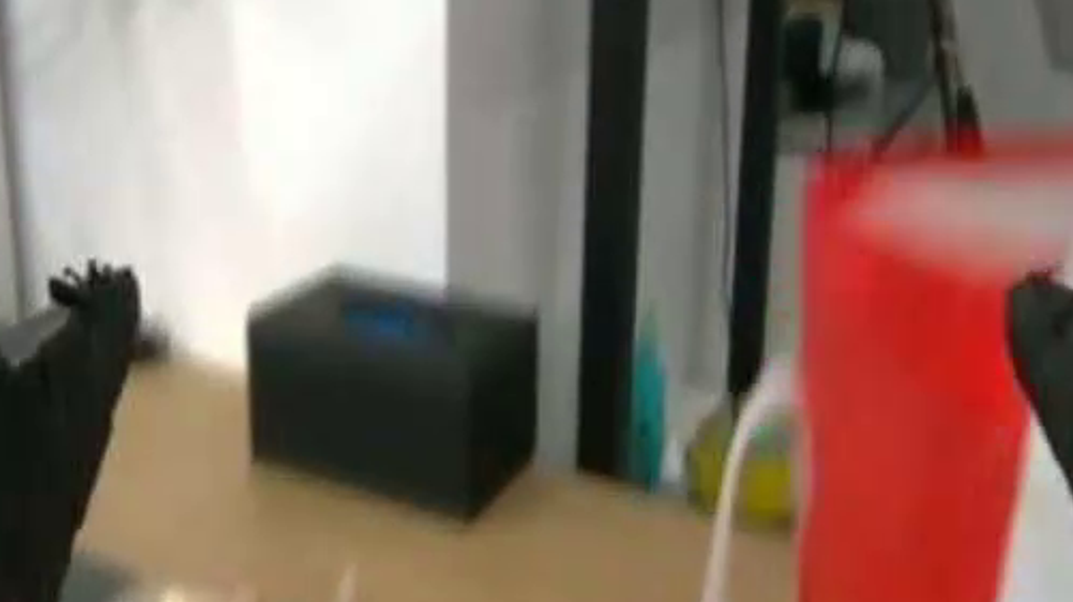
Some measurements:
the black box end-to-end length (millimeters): 233
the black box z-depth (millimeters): 769
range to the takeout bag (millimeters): 216
